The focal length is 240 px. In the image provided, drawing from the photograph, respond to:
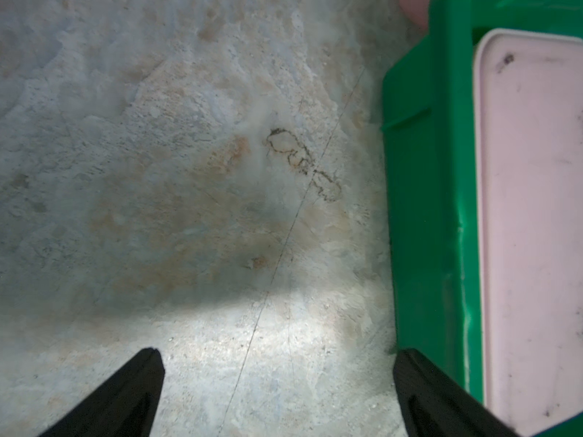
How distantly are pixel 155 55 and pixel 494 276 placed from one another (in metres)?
0.201

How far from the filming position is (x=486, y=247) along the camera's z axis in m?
0.123

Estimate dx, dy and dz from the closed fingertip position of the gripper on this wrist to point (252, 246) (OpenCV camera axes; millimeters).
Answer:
(-19, -35, 49)

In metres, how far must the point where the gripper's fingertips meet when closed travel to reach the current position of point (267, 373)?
0.068

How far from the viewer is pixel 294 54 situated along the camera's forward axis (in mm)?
144

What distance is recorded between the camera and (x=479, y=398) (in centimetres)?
11.9

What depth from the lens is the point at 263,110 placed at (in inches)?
5.56

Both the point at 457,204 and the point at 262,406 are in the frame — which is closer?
the point at 457,204

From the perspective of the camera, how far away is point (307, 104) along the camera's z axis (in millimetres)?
148

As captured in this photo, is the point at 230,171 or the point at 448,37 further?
the point at 230,171

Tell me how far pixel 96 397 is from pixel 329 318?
12.4cm

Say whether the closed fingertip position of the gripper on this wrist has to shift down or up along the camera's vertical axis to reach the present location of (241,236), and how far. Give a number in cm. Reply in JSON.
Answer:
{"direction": "up", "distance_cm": 4.1}

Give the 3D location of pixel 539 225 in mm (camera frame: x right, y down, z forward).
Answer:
(127, 3, 132)

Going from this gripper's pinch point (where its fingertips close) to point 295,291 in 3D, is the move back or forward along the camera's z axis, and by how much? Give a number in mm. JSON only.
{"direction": "forward", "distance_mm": 58}

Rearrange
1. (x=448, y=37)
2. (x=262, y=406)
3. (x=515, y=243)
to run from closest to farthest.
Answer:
(x=448, y=37) → (x=515, y=243) → (x=262, y=406)

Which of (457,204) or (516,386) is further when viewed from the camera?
(516,386)

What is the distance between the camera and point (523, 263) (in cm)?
13.0

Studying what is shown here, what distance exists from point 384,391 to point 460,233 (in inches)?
4.98

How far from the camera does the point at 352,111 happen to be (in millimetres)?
157

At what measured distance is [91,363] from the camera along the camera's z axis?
122 mm

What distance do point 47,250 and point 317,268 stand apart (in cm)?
14.4

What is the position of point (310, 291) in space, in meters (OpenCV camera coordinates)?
(0.012, 0.044, 0.155)

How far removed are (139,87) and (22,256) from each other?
96 millimetres

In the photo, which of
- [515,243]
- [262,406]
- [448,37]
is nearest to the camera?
[448,37]

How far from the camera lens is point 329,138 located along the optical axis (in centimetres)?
15.4

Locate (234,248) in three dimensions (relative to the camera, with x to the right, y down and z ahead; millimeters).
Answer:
(-33, 16, 140)

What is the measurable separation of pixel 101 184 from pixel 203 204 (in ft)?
0.165
